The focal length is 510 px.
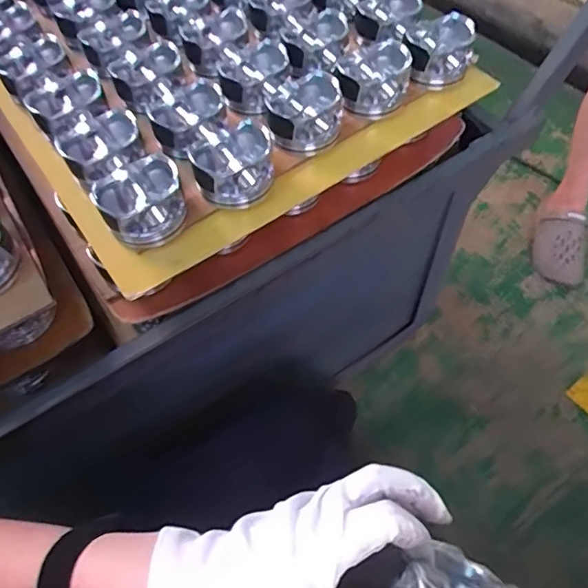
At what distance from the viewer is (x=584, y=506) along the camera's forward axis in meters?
1.019

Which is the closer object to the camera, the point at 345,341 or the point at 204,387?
the point at 204,387

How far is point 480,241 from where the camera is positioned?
1.397m

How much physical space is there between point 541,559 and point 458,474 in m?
0.205

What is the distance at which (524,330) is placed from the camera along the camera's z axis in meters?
1.247

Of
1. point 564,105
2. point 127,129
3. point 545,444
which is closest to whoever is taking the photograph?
point 127,129

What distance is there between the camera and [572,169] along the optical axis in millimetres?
1258

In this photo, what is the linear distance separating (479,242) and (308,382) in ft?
2.717

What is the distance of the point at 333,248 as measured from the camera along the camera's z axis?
0.577 meters

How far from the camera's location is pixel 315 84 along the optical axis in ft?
1.833

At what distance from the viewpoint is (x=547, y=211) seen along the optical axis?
4.427 feet

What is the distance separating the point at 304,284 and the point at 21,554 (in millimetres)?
378

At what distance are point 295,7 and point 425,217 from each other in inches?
12.30

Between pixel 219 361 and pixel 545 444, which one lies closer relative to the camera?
pixel 219 361

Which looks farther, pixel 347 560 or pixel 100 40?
pixel 100 40

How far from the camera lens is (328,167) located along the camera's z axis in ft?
1.807

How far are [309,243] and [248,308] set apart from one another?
0.318ft

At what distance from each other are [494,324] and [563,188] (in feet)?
1.277

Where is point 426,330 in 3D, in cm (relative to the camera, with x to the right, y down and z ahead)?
(32.5, 9.0, 125.5)

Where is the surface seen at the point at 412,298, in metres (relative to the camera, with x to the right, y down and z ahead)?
(0.212, 0.008, 0.915)

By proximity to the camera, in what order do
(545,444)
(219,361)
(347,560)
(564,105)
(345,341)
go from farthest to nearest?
(564,105), (545,444), (345,341), (219,361), (347,560)

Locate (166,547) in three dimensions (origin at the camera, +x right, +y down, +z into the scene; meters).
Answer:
(-0.072, 0.144, 0.291)

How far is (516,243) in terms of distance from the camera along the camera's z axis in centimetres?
138.3
